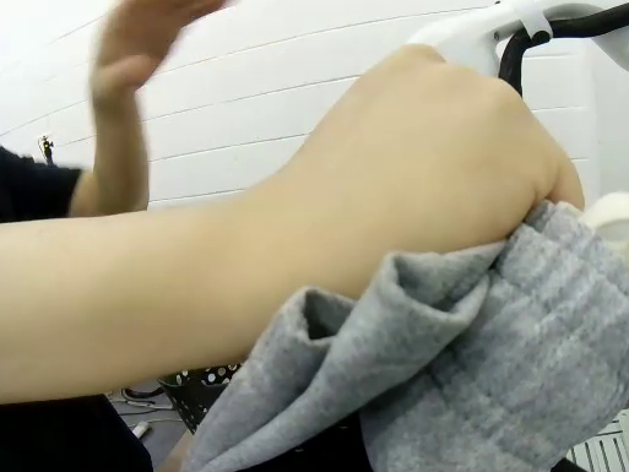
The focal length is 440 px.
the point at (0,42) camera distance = 1.96 metres
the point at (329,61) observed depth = 1.61 metres
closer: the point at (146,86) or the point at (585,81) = The point at (585,81)
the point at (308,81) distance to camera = 1.65 metres
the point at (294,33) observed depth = 1.61 metres
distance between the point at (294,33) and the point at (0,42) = 1.84 metres
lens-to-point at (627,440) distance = 0.59 metres
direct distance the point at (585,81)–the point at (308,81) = 1.06 metres
